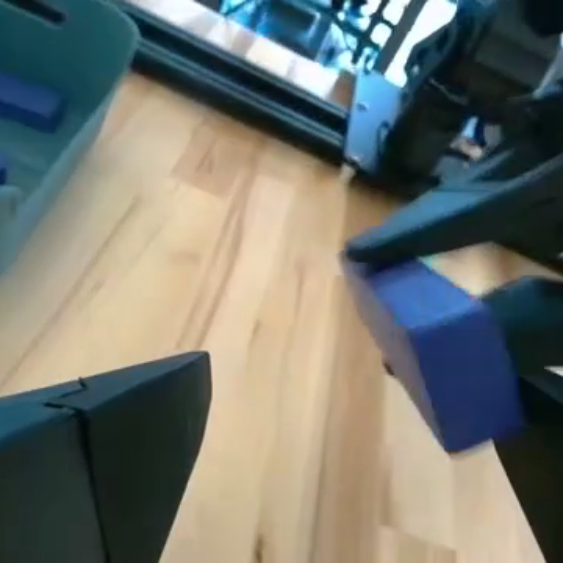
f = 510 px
Would the gripper have to move left or right to meet the dark blue bar at (435, 352)?
=> Right
